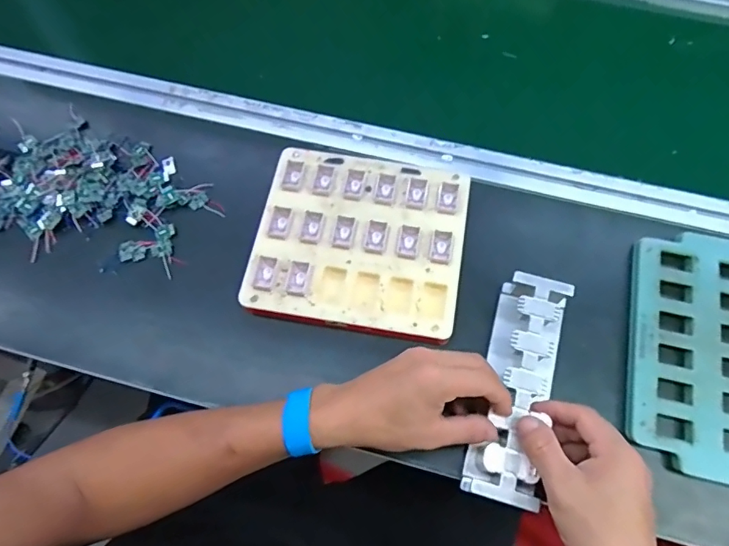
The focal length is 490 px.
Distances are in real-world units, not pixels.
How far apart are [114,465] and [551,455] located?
0.317 meters

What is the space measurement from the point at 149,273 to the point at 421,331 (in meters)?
0.282

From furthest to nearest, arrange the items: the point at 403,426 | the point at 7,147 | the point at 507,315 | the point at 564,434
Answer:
the point at 7,147, the point at 507,315, the point at 564,434, the point at 403,426

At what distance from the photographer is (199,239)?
510mm

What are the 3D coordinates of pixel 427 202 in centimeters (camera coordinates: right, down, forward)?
(6.4, -7.1, 48.6)

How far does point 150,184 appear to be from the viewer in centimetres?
53.0

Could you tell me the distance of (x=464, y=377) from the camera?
0.355 metres

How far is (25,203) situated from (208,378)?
0.268 meters

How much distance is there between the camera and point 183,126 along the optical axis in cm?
57.9

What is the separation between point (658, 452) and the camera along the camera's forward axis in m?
0.413

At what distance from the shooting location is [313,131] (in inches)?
21.93

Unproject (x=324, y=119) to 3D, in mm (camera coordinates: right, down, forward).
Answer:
(-45, -178, 564)

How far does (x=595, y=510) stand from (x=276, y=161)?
0.420 m

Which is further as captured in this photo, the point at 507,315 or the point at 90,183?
the point at 90,183

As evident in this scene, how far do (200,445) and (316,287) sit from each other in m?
0.166

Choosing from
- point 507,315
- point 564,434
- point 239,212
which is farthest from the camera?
point 239,212

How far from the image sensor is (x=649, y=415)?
41.0cm

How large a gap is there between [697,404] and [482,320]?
196 mm

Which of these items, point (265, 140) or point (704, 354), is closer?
point (704, 354)

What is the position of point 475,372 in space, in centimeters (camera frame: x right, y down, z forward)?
(8.4, 7.5, 36.4)

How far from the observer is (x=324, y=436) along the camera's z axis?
366 mm

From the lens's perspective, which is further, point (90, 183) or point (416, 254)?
point (90, 183)

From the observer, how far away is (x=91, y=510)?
0.350 m
